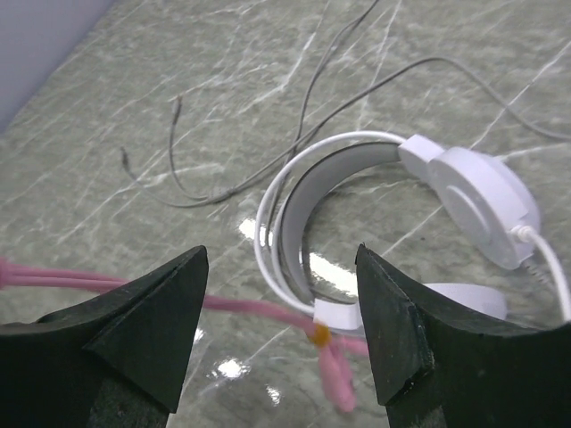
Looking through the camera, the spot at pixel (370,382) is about 287 mm away.
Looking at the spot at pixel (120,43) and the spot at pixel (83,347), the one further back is the spot at pixel (120,43).
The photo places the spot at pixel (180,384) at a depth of 115 mm.
